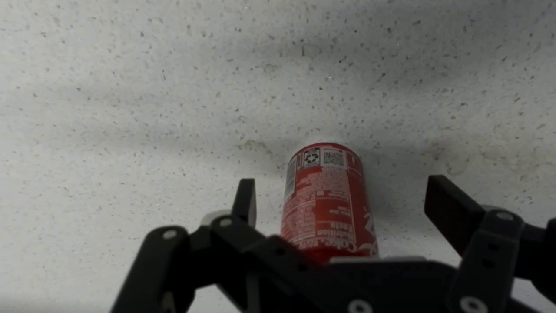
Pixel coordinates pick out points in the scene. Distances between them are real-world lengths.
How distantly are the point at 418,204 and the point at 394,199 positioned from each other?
0.021 meters

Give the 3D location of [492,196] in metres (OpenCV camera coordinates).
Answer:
(0.164, 0.034, 0.245)

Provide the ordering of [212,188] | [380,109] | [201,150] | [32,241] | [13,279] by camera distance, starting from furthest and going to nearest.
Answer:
[13,279] > [32,241] > [212,188] > [201,150] > [380,109]

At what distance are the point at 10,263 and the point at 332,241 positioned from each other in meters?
0.400

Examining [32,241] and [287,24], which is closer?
[287,24]

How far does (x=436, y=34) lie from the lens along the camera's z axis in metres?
0.180

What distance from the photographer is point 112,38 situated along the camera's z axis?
7.78 inches

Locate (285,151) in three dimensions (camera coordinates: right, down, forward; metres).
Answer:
(0.003, -0.001, 0.238)

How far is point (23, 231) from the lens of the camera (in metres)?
0.325

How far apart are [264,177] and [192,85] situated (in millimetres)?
90

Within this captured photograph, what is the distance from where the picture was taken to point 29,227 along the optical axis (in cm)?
32.0

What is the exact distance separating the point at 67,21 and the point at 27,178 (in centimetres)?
16.2

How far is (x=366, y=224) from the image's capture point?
0.177 m

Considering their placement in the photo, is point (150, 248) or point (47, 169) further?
point (47, 169)

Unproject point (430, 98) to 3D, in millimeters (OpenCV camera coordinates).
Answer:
(95, -35, 203)

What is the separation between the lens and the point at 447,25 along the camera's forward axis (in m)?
0.177

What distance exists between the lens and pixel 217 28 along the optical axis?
189 millimetres

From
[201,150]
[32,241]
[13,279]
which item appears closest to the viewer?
[201,150]

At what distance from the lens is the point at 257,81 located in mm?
207

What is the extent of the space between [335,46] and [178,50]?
97 mm

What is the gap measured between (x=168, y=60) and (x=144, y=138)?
0.070 metres

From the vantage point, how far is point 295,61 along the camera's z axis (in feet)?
0.645

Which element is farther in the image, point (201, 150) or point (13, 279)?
point (13, 279)
